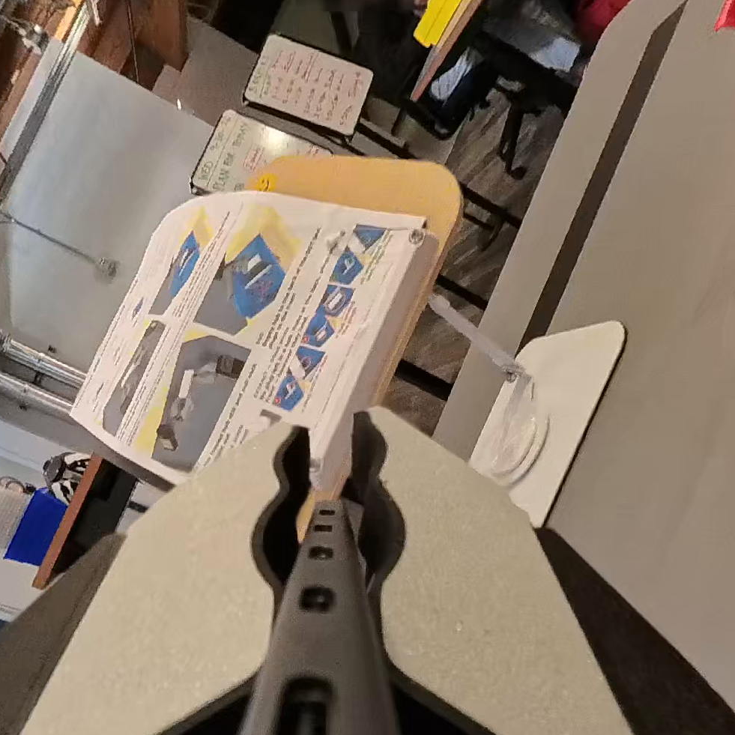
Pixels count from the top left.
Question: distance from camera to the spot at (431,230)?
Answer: 50.5 cm

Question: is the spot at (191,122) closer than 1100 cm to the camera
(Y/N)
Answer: Y

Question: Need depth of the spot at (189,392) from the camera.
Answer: 54.5 cm

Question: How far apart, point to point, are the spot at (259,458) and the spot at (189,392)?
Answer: 46.1 cm

